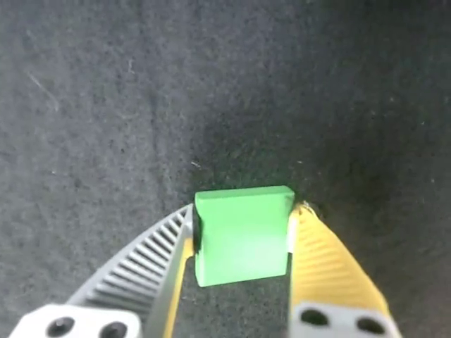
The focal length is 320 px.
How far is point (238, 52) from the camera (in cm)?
12.5
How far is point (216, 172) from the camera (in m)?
0.136
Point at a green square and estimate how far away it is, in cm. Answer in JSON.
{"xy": [243, 234], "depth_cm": 12.2}
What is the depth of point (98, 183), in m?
0.133
